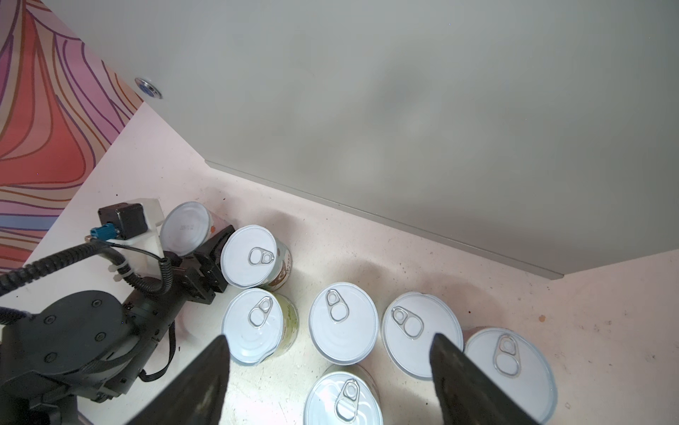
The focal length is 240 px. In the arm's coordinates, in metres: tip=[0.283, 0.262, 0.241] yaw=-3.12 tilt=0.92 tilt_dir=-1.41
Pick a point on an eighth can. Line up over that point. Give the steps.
Eighth can: pixel (184, 226)
Where the gripper would land: (352, 337)
Error right in the image: about -0.220 m
Error up in the image: about 0.129 m
Image right, in the arm's axes = (cos(yaw), sin(yaw)) = (cos(-3.12), sin(-3.12)) = (-1.000, -0.022)
Image up, in the arm's axes = (-sin(yaw), cos(yaw)) = (0.022, -1.000)
Move = error right * image right + error up * image up = -0.220 * (-1.000, -0.022) + 0.129 * (0.022, -1.000) = (0.223, -0.124) m
New position = tip + move = (0.283, 0.262) + (0.223, -0.124) = (0.506, 0.138) m
Distance to move = sqrt(0.223^2 + (-0.124)^2) = 0.255 m
Lined up already (within 0.02 m)? 0.255 >= 0.02, so no
